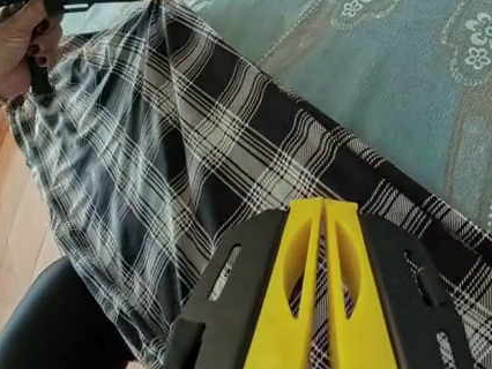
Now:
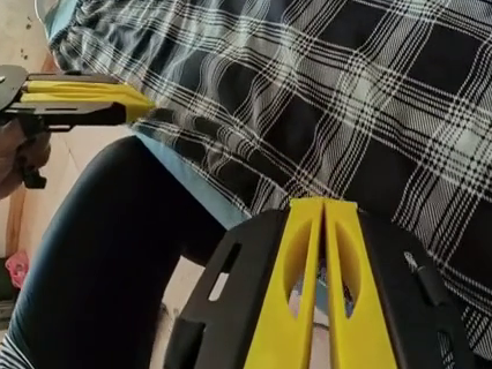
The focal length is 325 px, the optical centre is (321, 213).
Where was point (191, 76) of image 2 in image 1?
[131, 239]
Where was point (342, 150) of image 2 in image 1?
out of view
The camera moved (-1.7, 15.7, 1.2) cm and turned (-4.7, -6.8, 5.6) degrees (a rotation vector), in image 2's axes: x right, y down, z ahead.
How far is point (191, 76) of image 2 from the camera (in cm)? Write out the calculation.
In image 1: (131, 239)
Lens distortion: too large to triangulate
Estimated depth: about 30.0 cm
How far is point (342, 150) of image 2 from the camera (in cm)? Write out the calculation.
In image 1: out of view, so can't triangulate
Estimated depth: about 21.1 cm
